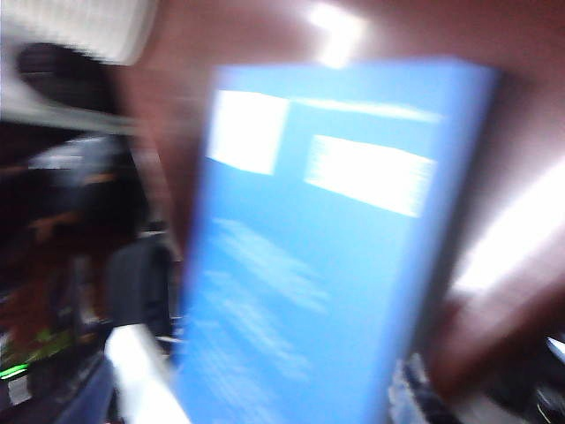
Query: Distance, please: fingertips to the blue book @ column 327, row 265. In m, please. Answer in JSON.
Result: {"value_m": 0.060}
